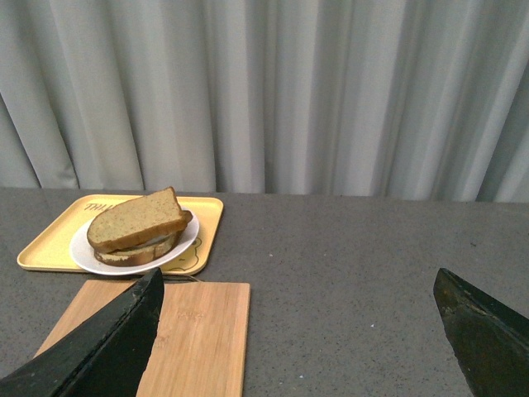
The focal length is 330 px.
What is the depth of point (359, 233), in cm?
60.2
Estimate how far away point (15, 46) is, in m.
0.588
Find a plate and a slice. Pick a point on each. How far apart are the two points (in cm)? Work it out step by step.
Plate: at (81, 251), depth ≈ 51.6 cm
Slice: at (144, 218), depth ≈ 50.6 cm
Gap in the image plane ≈ 11.7 cm
Depth gap = 51.6 - 50.6 = 1.0 cm
Straight-line distance = sqrt(gap in the image plane^2 + depth gap^2) = sqrt(11.7^2 + 1.0^2) = 11.7 cm
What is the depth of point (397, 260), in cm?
53.7
